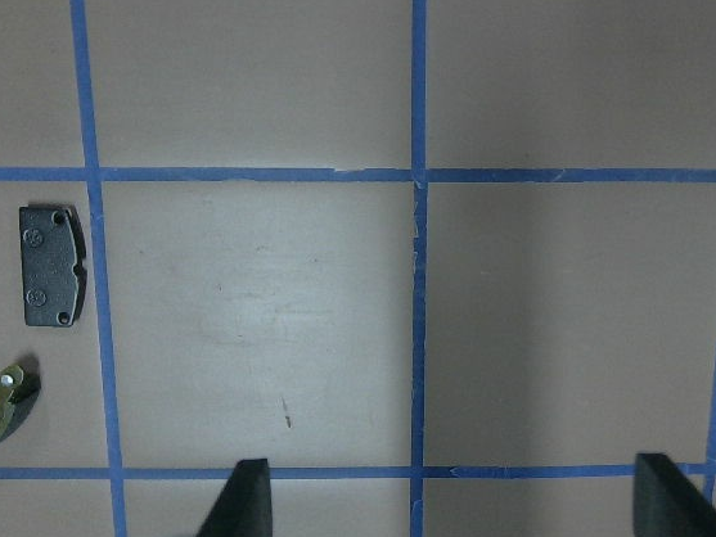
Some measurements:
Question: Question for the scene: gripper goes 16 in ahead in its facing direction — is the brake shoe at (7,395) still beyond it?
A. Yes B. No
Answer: B.

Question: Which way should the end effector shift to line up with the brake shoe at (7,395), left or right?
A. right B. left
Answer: B.

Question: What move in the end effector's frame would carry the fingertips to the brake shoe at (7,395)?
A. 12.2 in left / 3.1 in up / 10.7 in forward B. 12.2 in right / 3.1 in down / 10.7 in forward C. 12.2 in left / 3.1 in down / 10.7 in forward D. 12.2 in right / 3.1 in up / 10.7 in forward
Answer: C.

